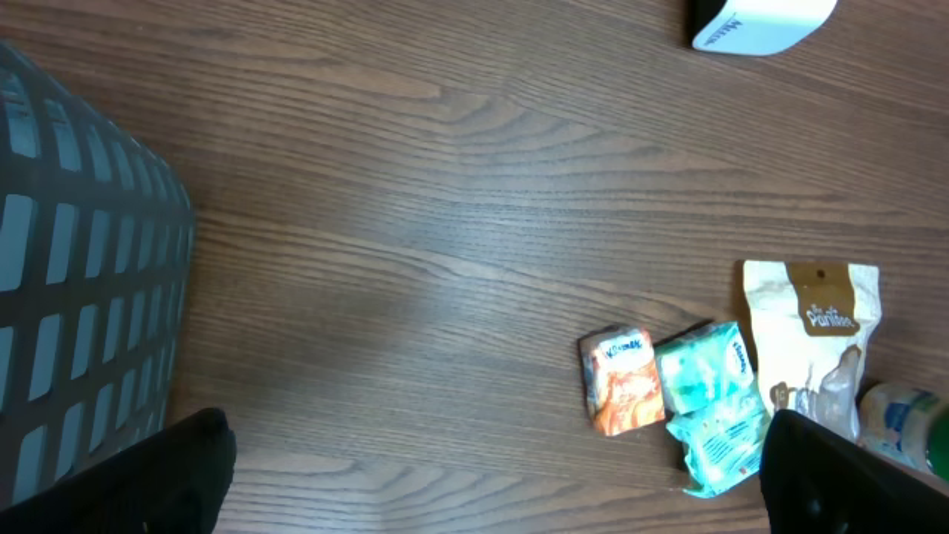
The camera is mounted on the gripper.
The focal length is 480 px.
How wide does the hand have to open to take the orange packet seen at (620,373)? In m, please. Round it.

Approx. 0.06 m

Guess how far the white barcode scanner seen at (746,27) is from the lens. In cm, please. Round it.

Approx. 37 cm

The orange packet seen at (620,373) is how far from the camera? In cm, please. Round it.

Approx. 36 cm

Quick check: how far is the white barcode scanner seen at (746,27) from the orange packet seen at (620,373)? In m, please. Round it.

Approx. 0.28 m

